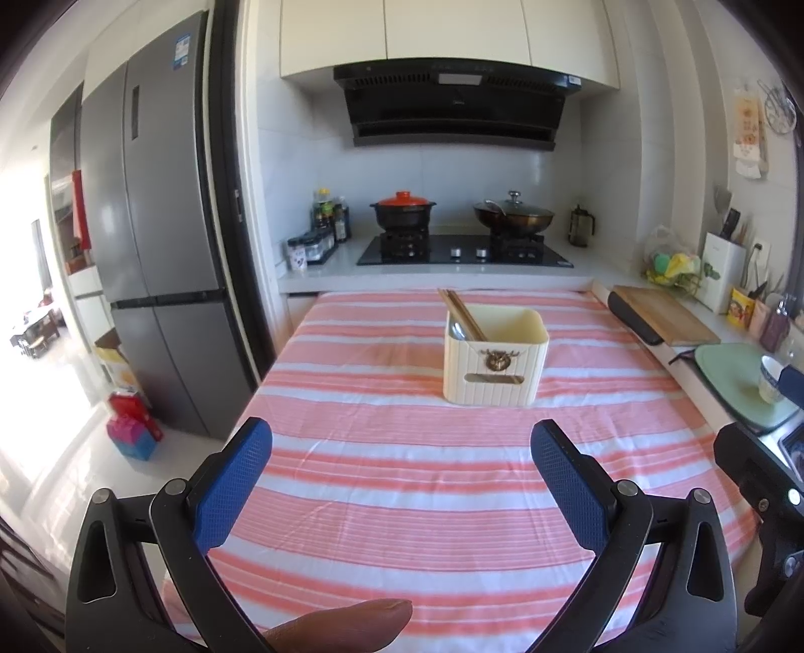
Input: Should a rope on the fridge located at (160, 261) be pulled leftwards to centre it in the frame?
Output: no
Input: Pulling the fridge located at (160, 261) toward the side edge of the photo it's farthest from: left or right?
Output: right
